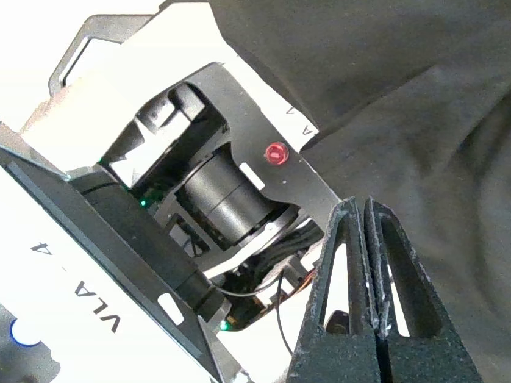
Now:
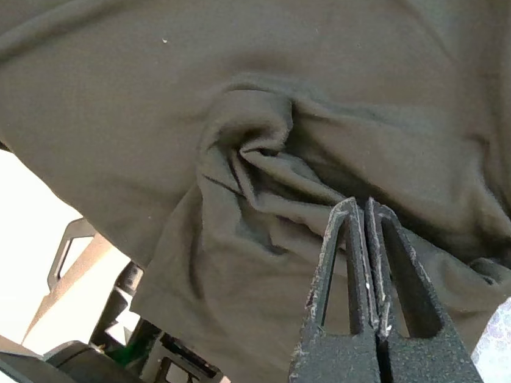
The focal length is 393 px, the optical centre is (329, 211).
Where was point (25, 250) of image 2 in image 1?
[23, 34]
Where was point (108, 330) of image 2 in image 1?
[113, 164]
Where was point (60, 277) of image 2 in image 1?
[65, 84]
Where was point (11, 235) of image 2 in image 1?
[6, 7]
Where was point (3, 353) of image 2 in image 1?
[19, 158]
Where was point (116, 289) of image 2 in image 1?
[134, 121]
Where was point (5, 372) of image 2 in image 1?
[22, 185]
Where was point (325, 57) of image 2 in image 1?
out of view
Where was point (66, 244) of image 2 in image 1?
[81, 42]
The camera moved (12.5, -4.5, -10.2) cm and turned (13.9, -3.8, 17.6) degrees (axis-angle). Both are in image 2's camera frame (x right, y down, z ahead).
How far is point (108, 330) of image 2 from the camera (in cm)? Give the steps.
Match in image 1: (113, 164)
Lens distortion: small
With the camera's turn undone = (113, 164) rotated by (-13.9, 3.8, -17.6) degrees = (152, 321)
Shift in x = 152 - 108 = 44 px
Pixels from centre = 152 - 329 = -177 px
Depth = (focal length * move right - pixels from centre * move ahead) / shift = (393 * 12.5 - (-177) * (-10.2)) / 44 = (4912.5 - 1805.4) / 44 = 3107.1 / 44 = 70.6 cm
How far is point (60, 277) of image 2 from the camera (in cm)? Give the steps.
Match in image 1: (65, 84)
Lens distortion: small
With the camera's turn undone = (65, 84) rotated by (-13.9, 3.8, -17.6) degrees = (96, 260)
Shift in x = 96 - 60 = 36 px
Pixels from centre = 96 - 329 = -233 px
Depth = (focal length * move right - pixels from centre * move ahead) / shift = (393 * 12.5 - (-233) * (-10.2)) / 36 = (4912.5 - 2376.6) / 36 = 2535.9 / 36 = 70.4 cm
